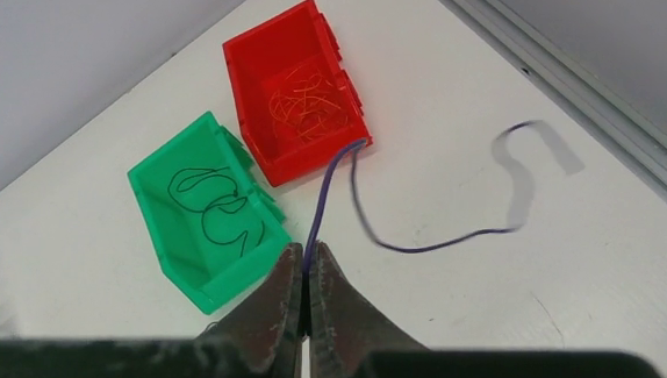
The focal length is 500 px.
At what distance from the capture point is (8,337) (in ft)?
2.033

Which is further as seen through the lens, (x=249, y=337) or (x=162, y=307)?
(x=162, y=307)

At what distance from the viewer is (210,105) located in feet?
2.176

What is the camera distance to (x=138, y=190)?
0.538 metres

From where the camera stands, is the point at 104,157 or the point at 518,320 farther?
the point at 104,157

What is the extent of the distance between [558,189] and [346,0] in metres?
0.362

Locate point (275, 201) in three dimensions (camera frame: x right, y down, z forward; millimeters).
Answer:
(-66, 15, 567)

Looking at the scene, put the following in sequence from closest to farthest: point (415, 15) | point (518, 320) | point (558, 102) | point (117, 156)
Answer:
point (518, 320) < point (558, 102) < point (415, 15) < point (117, 156)

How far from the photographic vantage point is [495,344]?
433 millimetres

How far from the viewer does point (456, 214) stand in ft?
1.616

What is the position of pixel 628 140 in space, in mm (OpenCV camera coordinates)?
(276, -46, 481)

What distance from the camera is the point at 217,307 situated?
508 mm

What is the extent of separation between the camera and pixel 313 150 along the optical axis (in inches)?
20.76

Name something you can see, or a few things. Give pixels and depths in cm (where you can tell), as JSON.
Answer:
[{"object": "green bin", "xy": [201, 214], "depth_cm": 59.1}, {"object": "dark cable", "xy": [321, 202]}]

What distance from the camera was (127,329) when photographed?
1.859 ft

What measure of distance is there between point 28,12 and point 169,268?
386 millimetres

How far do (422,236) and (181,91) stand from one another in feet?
1.324

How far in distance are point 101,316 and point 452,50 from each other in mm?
515
